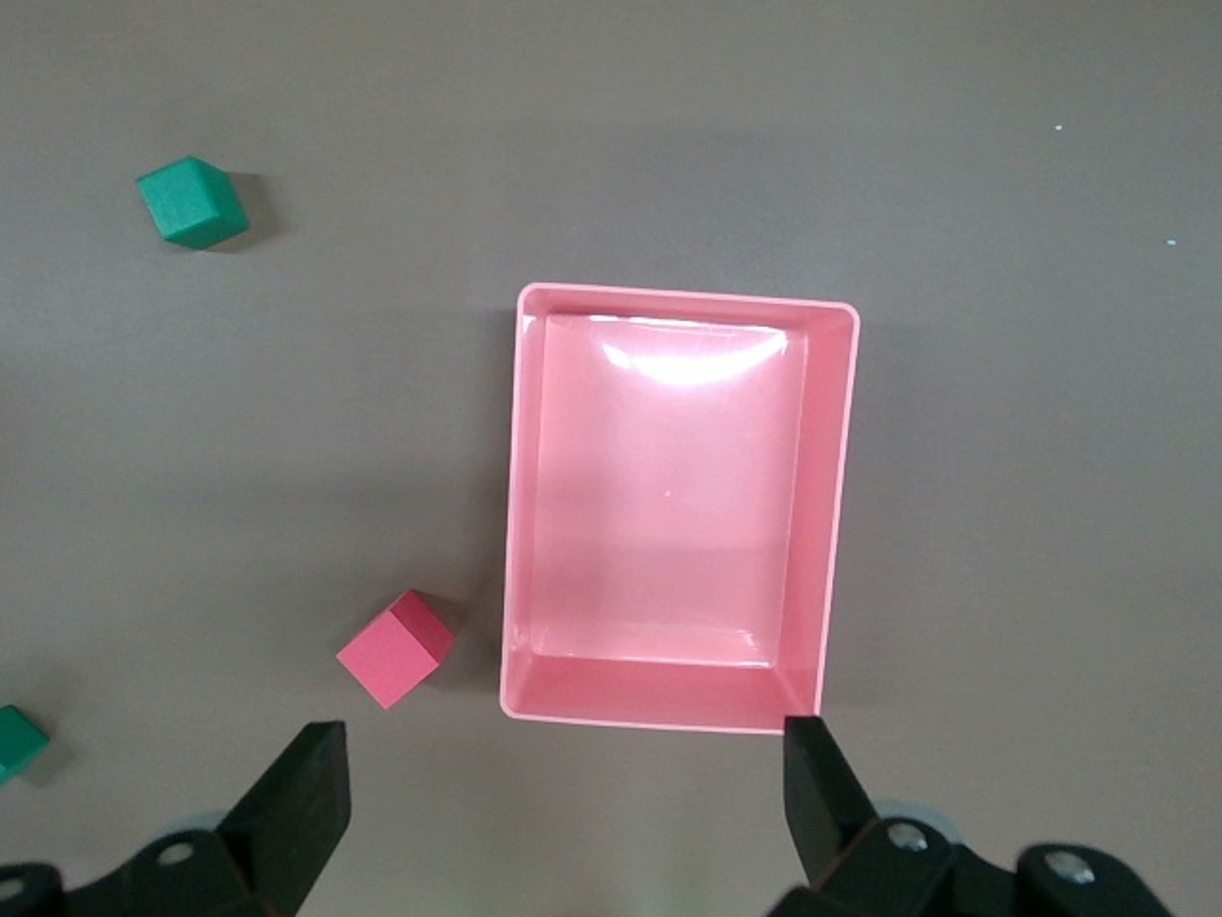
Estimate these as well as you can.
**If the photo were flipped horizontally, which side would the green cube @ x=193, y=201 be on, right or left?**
Right

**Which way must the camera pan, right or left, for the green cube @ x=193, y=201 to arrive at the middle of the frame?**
Left

